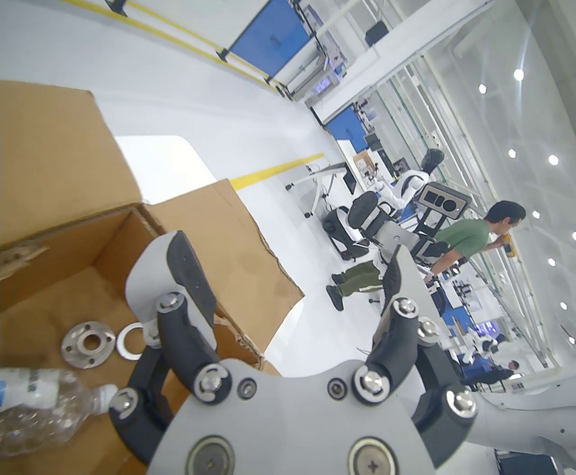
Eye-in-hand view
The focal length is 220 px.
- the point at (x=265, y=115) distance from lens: 298.9 centimetres
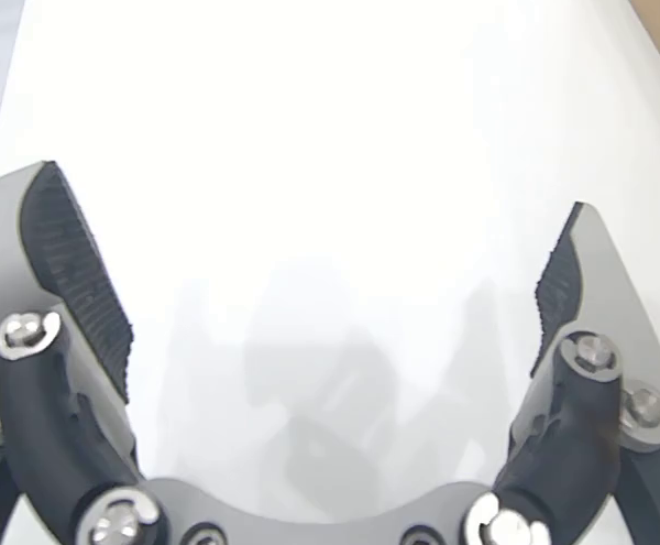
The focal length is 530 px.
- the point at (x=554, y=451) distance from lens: 7.8 centimetres
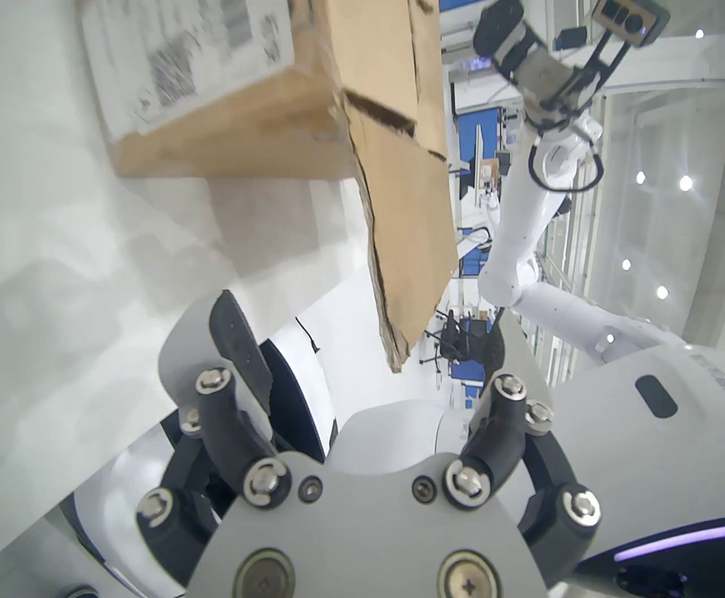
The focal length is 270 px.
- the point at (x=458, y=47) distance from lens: 371.9 centimetres
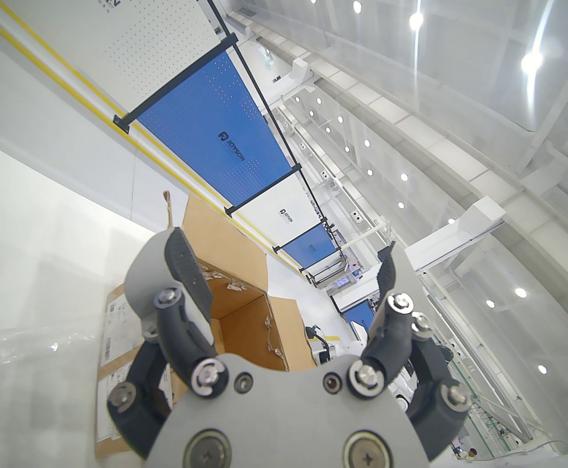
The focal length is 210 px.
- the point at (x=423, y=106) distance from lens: 471.1 centimetres
